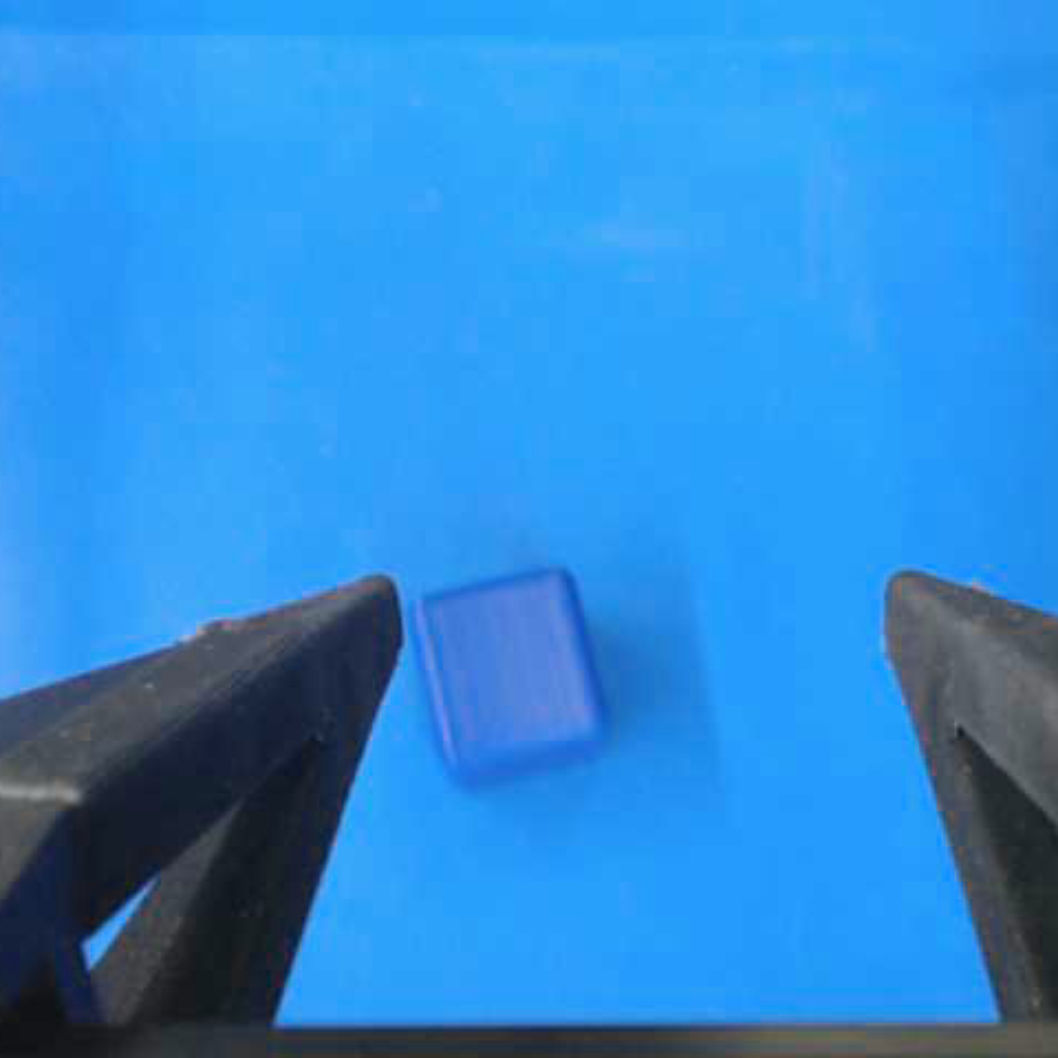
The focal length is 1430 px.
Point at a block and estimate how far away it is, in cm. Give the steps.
Position in the image: (512, 673)
Opposite edges: (489, 581), (530, 773)
Span in the image = sqrt((530 - 489)^2 + (773 - 581)^2) = 196 px
Physical span: about 4.6 cm
Depth = focal length * physical span / span in the image = 1430 * 4.6 / 196 = 33.6 cm
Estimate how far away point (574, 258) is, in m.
0.399
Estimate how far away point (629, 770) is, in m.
0.361
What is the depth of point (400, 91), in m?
0.409
